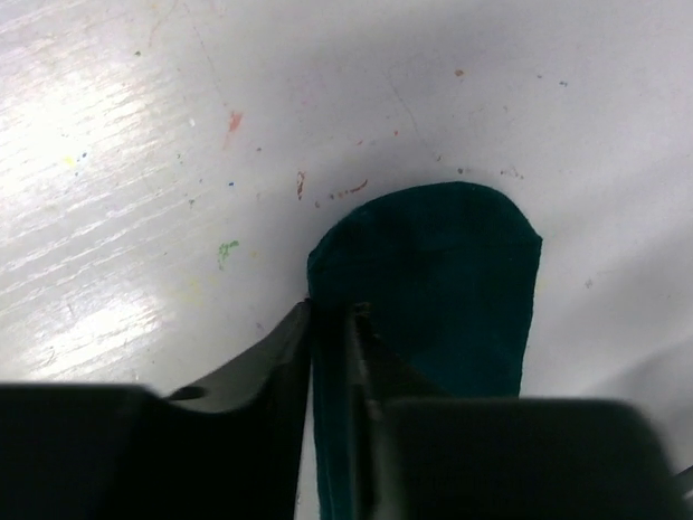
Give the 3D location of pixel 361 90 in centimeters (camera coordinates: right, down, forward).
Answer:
(0.5, -5.2, 13.4)

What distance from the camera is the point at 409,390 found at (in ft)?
0.259

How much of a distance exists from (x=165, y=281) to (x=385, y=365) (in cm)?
8.1

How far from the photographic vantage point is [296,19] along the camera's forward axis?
0.408 ft

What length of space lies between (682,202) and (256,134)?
17.0 cm

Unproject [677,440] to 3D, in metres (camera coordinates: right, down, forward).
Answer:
(0.169, 0.092, 0.221)

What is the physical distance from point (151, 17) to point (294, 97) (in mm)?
43

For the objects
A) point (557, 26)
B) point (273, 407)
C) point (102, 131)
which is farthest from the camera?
point (557, 26)

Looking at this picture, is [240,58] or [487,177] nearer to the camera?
[240,58]

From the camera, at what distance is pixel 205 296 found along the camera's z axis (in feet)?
0.468

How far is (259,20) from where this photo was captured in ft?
0.401

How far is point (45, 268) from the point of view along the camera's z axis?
0.128 m

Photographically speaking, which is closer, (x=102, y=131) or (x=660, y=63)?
(x=102, y=131)

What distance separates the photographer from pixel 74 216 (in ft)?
0.414

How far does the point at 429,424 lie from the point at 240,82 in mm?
119

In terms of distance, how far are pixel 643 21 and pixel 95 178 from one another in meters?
0.185

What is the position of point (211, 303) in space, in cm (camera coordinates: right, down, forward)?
(-4.4, 1.4, 14.4)

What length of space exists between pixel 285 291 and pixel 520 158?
9.4 centimetres

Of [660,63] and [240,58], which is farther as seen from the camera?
[660,63]

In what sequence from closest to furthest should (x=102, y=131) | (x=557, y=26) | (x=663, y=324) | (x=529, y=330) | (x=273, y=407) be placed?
(x=273, y=407) → (x=102, y=131) → (x=557, y=26) → (x=529, y=330) → (x=663, y=324)

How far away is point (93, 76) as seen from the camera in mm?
117

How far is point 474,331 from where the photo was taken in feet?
0.539

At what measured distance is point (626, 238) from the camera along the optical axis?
175mm
